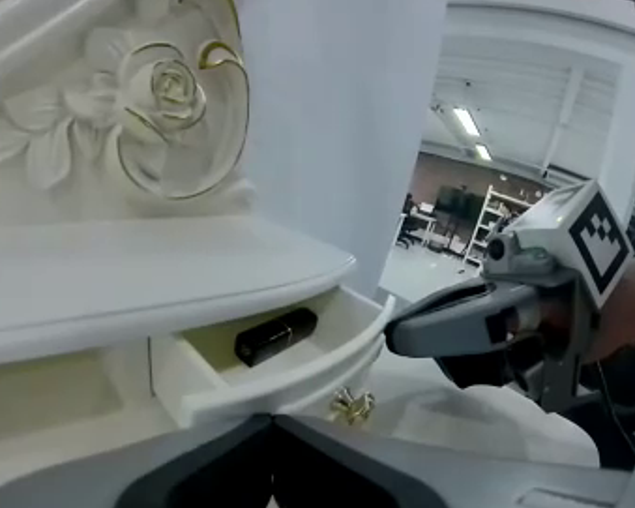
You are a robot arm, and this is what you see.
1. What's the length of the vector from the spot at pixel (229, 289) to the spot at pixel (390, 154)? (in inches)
About 21.3 inches
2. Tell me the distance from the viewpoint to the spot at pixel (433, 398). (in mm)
About 235 millimetres
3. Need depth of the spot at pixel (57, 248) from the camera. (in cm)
About 11.7 centimetres
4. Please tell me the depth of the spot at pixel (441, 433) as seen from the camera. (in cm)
About 19.7 centimetres
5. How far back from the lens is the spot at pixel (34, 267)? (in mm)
About 93 millimetres
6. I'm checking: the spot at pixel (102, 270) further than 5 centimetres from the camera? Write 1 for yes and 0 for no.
1
